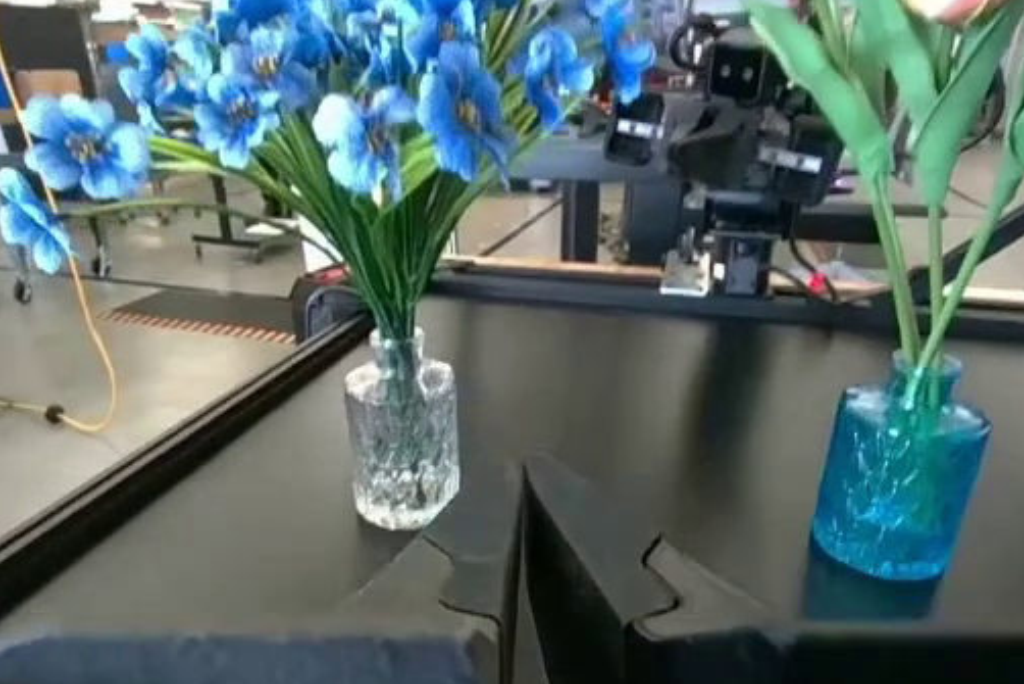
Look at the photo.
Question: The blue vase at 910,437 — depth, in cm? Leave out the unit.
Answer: 30.4

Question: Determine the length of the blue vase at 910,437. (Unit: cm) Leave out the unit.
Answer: 10.6

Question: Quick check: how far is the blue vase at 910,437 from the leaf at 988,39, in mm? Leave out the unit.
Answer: 167

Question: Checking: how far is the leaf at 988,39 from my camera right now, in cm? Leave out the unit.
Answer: 23.2

